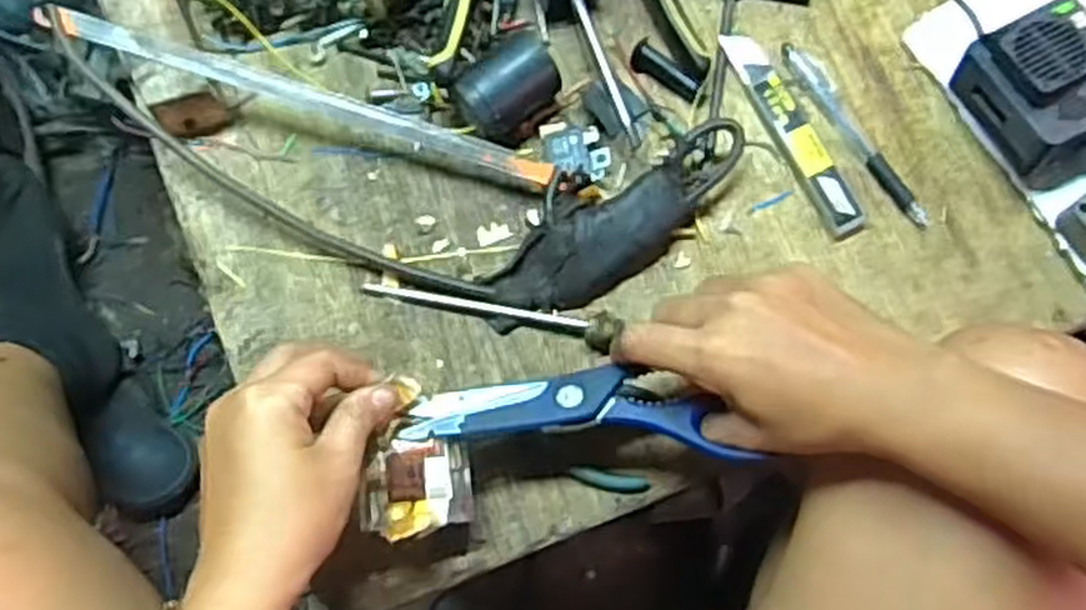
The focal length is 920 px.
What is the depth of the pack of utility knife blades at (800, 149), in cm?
53.9
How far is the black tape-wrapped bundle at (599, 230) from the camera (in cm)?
51.8
